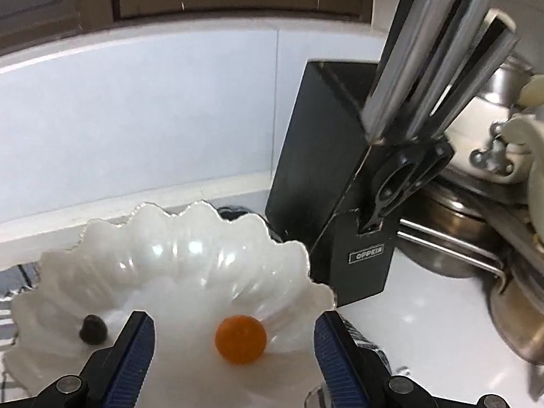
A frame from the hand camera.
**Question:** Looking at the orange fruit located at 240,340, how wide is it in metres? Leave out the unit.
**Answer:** 0.04

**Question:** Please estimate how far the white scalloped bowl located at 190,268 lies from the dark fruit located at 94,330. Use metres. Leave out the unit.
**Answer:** 0.12

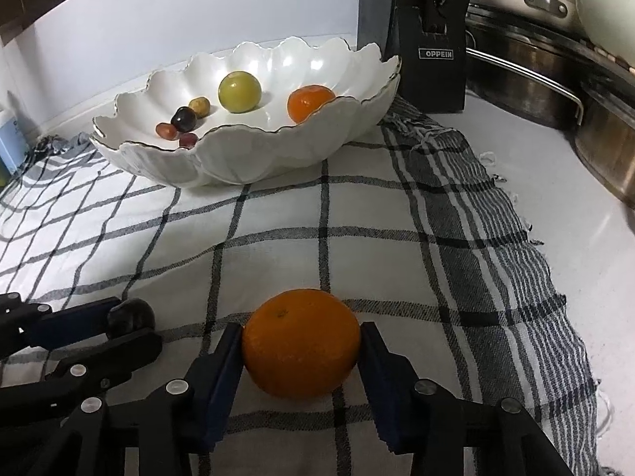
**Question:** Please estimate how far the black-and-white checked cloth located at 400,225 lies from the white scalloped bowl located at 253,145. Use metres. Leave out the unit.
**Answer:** 0.10

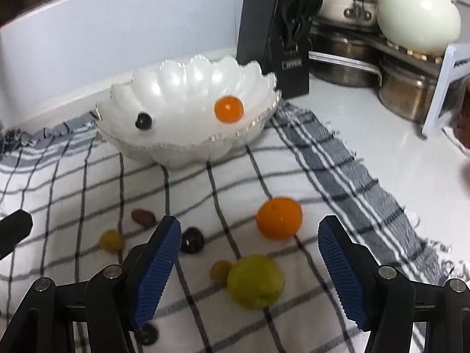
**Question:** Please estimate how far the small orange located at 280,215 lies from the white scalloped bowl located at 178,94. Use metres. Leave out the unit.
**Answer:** 0.33

